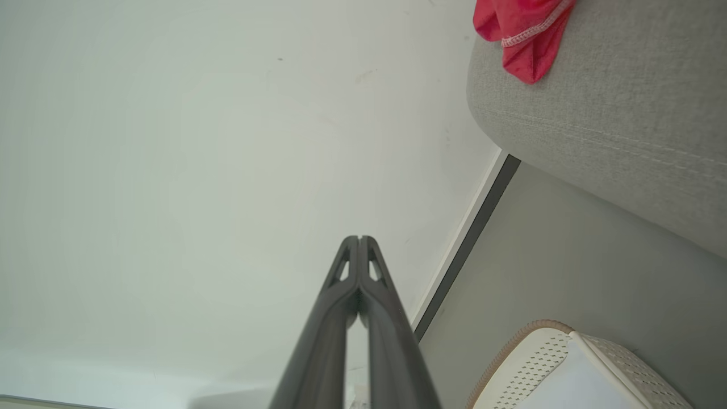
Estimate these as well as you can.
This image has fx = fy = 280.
sensor-to-pixel (x=592, y=307) distance: 46.3 cm
depth reading for pixel (x=218, y=230): 68.2 cm
pixel (x=330, y=235) camera depth: 72.1 cm
pixel (x=563, y=116) range from camera: 21.1 cm
depth to pixel (x=130, y=136): 56.1 cm
pixel (x=119, y=175) distance to camera: 59.4 cm
pixel (x=366, y=178) distance from lens: 66.1 cm
